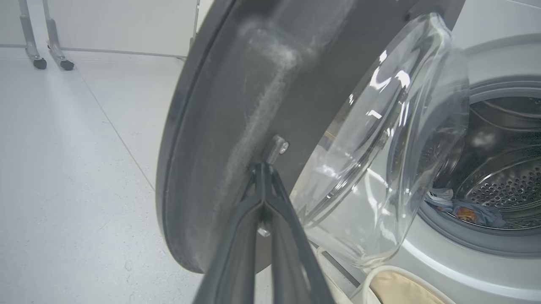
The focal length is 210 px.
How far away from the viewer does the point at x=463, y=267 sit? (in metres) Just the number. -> 0.418
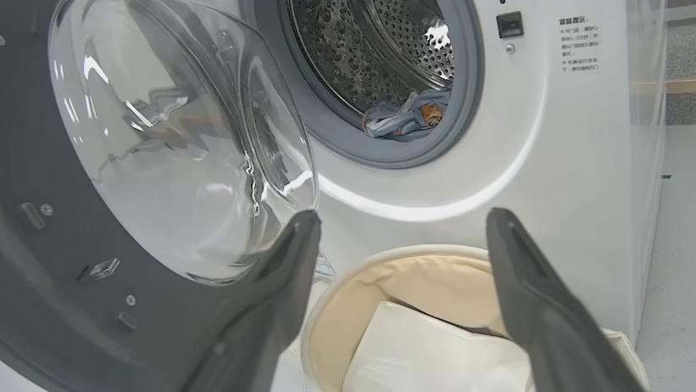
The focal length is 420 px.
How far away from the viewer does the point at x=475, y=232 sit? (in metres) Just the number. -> 0.529
